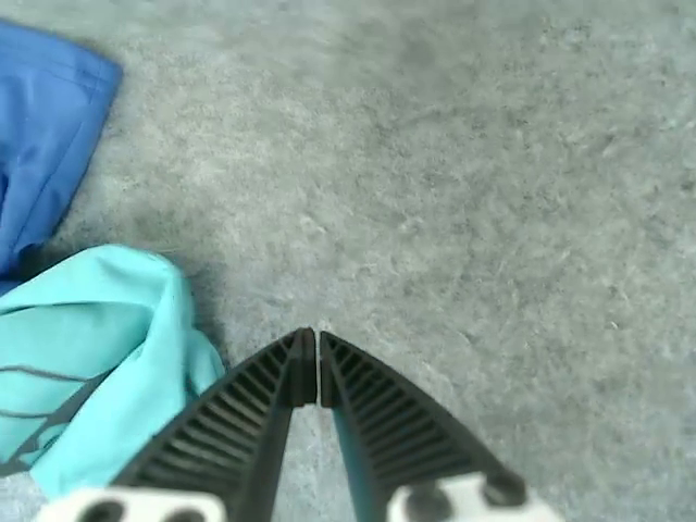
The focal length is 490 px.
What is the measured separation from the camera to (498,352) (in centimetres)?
25.6

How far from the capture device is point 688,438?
25.3 centimetres

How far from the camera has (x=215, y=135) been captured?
25.6cm

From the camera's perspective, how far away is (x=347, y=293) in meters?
0.259

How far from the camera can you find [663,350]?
0.251 m

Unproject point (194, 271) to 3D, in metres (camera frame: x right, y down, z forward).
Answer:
(-0.082, 0.004, 0.263)

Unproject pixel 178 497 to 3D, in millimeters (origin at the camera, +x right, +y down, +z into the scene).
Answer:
(-25, 35, 74)

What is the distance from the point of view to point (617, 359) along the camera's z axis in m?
0.252

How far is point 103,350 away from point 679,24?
1.031 ft

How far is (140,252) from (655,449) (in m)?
0.276

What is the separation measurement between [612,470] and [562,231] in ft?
0.422

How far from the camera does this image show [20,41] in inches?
9.75

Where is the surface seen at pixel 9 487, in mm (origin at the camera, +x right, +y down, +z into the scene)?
(-196, 130, 282)

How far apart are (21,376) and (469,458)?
0.207 metres

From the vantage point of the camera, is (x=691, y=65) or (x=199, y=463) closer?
(x=199, y=463)

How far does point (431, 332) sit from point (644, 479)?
0.444 ft

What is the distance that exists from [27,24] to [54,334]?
16.6 centimetres

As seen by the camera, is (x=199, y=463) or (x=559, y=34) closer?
(x=199, y=463)

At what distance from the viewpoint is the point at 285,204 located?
25.7cm

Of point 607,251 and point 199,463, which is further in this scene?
point 607,251

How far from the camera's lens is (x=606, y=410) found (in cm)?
25.5
